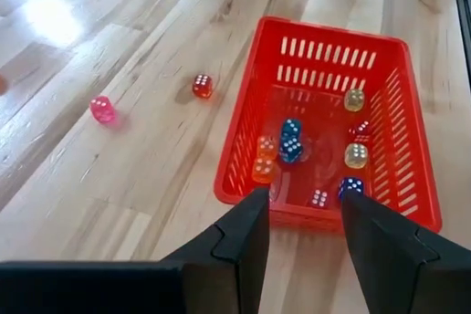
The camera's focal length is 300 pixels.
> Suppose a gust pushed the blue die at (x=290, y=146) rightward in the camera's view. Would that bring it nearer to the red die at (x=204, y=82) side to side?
no
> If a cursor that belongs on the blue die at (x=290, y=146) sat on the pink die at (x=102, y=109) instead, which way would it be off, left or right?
left
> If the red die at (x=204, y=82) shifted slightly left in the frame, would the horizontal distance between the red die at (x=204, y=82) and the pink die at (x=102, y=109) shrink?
yes
